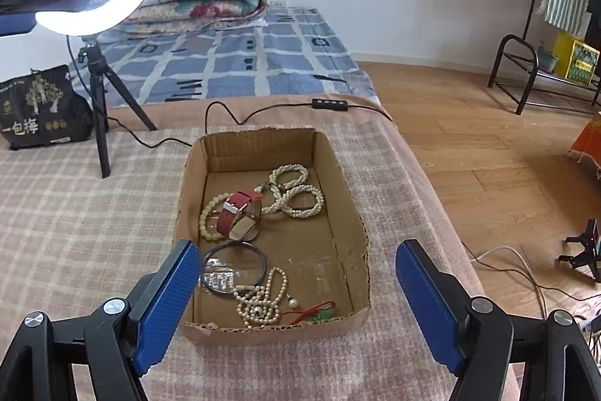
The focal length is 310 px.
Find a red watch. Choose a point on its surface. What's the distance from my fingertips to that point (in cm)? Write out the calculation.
Where the fingertips would meet: pixel (300, 246), depth ≈ 12.9 cm
Red watch: pixel (241, 214), depth ≈ 31.6 cm
Forward = object depth − fingertip depth = 31.6 − 12.9 = 18.7 cm
Right of the fingertips ≈ -5.9 cm
Down from the fingertips ≈ 1.8 cm
Total distance = √(forward² + right² + down²) = √(18.7² + (-5.9)² + 1.8²) = 19.7 cm
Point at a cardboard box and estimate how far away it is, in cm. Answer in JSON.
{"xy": [319, 252], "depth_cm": 32.6}
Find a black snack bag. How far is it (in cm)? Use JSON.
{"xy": [38, 107], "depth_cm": 41.7}
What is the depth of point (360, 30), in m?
1.582
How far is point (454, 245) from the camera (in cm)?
35.4
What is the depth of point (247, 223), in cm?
32.7
